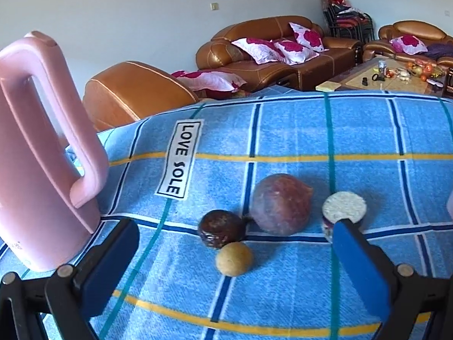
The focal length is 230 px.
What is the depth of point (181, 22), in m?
2.057
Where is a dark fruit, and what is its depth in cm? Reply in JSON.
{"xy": [221, 228], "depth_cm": 17.6}
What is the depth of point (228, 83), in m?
1.275
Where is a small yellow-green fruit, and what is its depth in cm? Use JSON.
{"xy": [233, 259], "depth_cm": 15.2}
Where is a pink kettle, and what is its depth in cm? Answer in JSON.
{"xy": [42, 190], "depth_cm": 16.4}
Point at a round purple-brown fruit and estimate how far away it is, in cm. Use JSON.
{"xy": [280, 205], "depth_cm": 16.1}
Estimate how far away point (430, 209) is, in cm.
15.8
